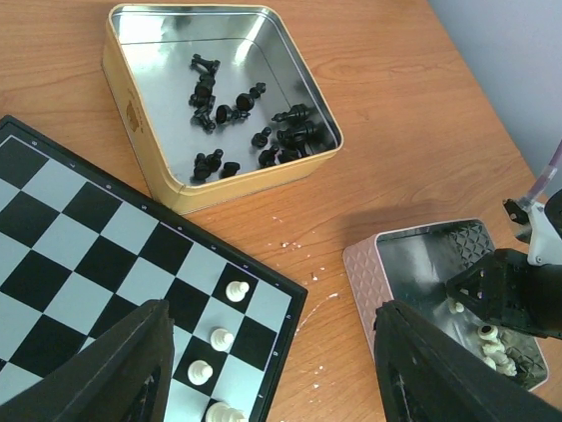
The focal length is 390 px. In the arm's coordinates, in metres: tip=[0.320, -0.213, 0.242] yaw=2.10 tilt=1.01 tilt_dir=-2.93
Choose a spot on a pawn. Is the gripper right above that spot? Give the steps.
Pawn: at (236, 289)
Spot straight below the gripper: (133, 371)
Gap right in the image ≈ 0.066 m
Gap up in the image ≈ 0.060 m
Image right, in the arm's axes = (cos(yaw), sin(yaw)) = (cos(2.10), sin(2.10)) = (-0.505, 0.863)
Image up, in the arm's axes = (-sin(yaw), cos(yaw)) = (-0.863, -0.505)
Move = gap right × image right + gap up × image up = 0.066 × (-0.505, 0.863) + 0.060 × (-0.863, -0.505) = (-0.085, 0.027) m
Target = tip + move = (0.320, -0.213) + (-0.085, 0.027) = (0.235, -0.186) m
Length of the move = √((-0.085)² + 0.027²) = 0.089 m
Lined up (within 0.02 m)? 0.089 ≥ 0.02, so no
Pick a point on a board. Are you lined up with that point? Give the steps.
Board: at (60, 247)
Spot straight below the gripper: (133, 371)
Gap right in the image ≈ -0.064 m
Gap up in the image ≈ 0.077 m
Image right, in the arm's axes = (cos(yaw), sin(yaw)) = (cos(2.10), sin(2.10)) = (-0.505, 0.863)
Image up, in the arm's axes = (-sin(yaw), cos(yaw)) = (-0.863, -0.505)
Move = gap right × image right + gap up × image up = -0.064 × (-0.505, 0.863) + 0.077 × (-0.863, -0.505) = (-0.034, -0.094) m
Target = tip + move = (0.320, -0.213) + (-0.034, -0.094) = (0.286, -0.307) m
Length of the move = √((-0.034)² + (-0.094)²) = 0.100 m
Lined up (within 0.02 m)? 0.100 ≥ 0.02, so no
